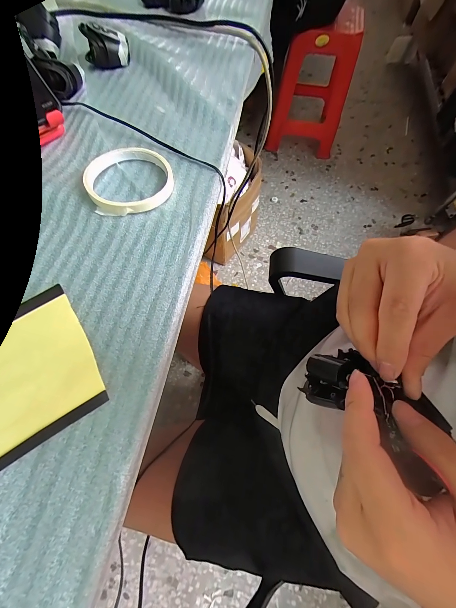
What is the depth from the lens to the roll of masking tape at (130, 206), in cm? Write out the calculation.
Edges: (82, 181), (173, 181)
True size parallel to the image plane ≈ 9.5 cm
Size in pixels = 173 − 82 = 91 px
Focal length ≈ 250 px
Distance from the camera = focal length × true size ÷ size in pixels = 250 × 9.5 ÷ 91 = 26.1 cm
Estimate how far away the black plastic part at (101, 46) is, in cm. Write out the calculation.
Edges: (85, 55), (130, 55)
True size parallel to the image plane ≈ 6.1 cm
Size in pixels = 130 − 85 = 45 px
Distance from the camera = focal length × true size ÷ size in pixels = 250 × 6.1 ÷ 45 = 33.9 cm
